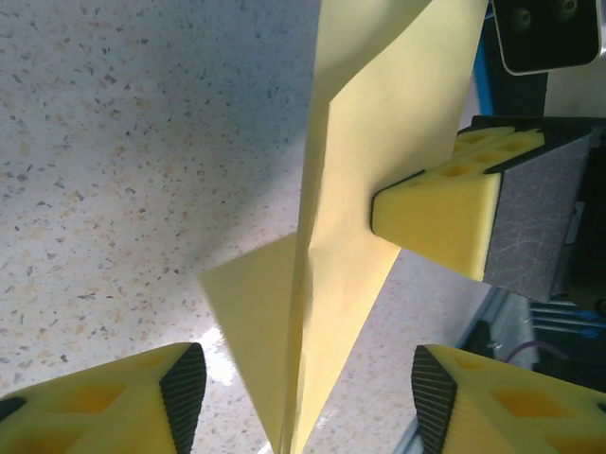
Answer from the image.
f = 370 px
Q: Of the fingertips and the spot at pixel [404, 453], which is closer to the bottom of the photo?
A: the spot at pixel [404, 453]
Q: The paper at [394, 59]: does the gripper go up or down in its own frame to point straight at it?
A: up
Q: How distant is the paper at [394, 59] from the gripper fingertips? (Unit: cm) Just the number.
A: 9.5
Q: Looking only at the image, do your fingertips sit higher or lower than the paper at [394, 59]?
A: lower
